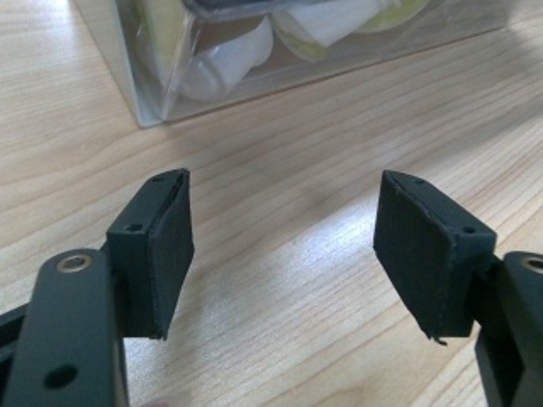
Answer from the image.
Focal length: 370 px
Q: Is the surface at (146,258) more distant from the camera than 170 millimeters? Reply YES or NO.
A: NO
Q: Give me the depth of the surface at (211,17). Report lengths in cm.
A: about 8.7 centimeters
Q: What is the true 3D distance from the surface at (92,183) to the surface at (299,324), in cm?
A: about 9.4 centimeters
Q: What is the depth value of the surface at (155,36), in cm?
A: about 12.3 centimeters
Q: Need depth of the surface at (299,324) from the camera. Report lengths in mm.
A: about 127 millimeters
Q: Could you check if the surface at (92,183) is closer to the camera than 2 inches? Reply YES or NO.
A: NO
